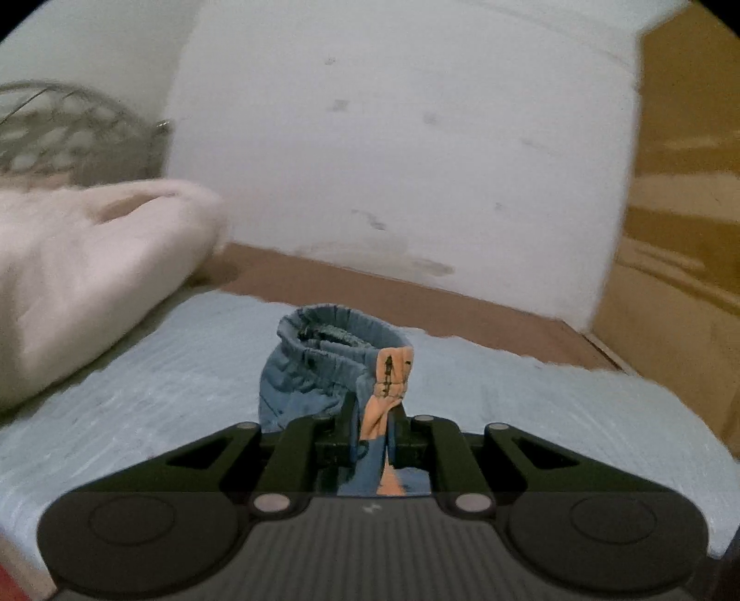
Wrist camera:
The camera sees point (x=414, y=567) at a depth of 42 millimetres.
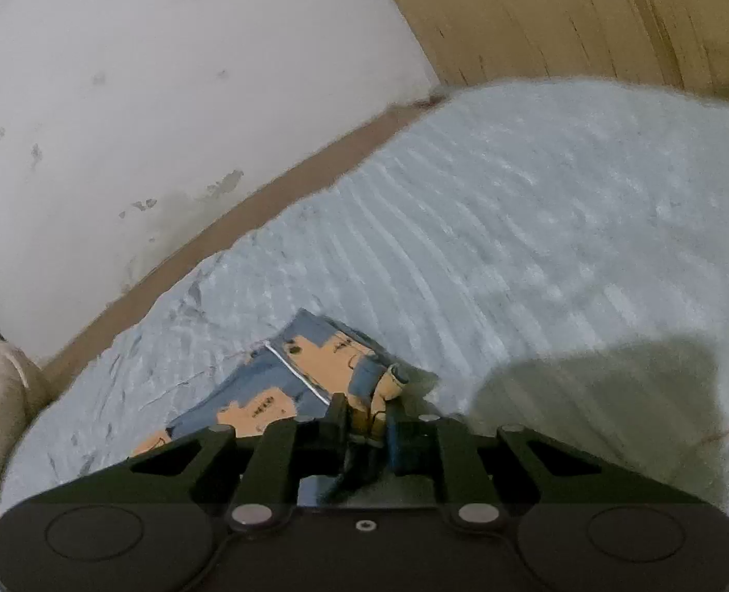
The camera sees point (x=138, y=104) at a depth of 1030 millimetres.
